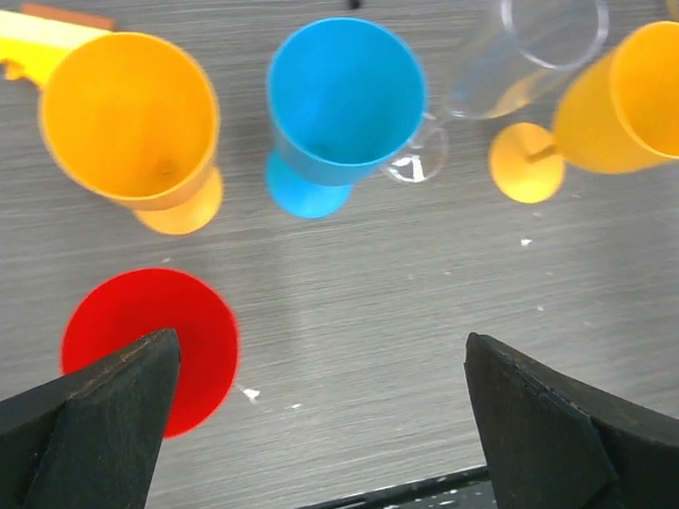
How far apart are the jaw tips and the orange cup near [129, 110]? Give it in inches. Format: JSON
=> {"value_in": 9.0}
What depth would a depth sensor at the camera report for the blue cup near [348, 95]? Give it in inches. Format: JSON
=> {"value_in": 12.9}
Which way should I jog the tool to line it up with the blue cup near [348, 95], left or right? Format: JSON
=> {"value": "right"}
